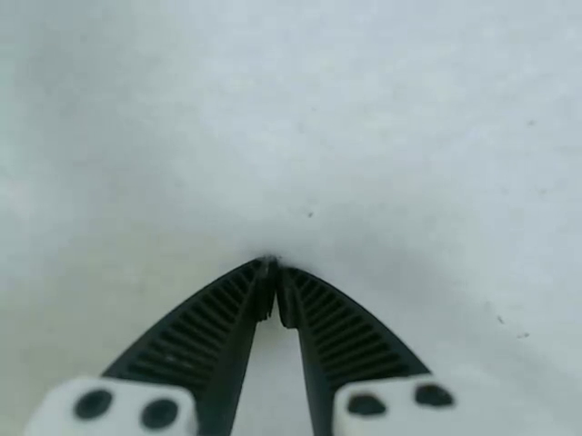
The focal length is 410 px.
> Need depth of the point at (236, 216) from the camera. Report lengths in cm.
About 13.5 cm from the camera.
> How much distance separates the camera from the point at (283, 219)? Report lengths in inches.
Looks like 5.3 in.
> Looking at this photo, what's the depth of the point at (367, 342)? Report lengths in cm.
Looks like 9.3 cm.
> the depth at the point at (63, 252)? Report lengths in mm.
Depth: 142 mm.
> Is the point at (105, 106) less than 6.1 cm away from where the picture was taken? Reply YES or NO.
NO
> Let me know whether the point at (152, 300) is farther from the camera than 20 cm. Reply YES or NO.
NO
